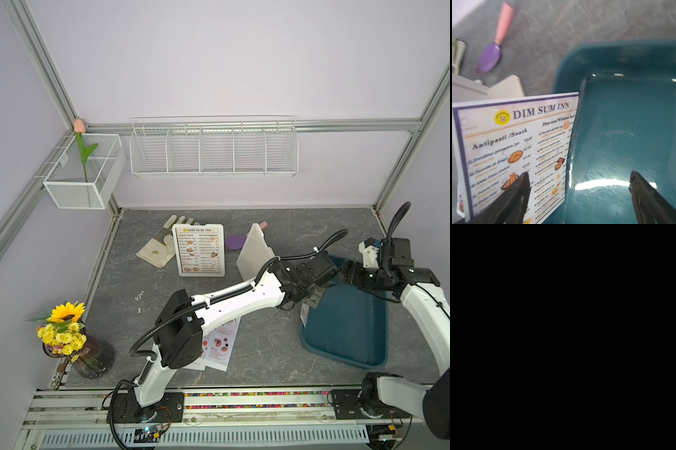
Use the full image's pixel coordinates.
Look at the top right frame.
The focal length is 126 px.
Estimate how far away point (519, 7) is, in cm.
32.5
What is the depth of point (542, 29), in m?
0.293
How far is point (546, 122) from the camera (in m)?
0.162
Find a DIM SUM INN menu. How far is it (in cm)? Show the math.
Location: (515, 148)
Opposite edges: (456, 167), (566, 157)
Size in pixels = √((566 - 456)² + (167 - 157)²) = 110 px
True size ≈ 13.0 cm
Distance from the camera = focal length × true size / size in pixels = 126 × 13.0 / 110 = 14.9 cm
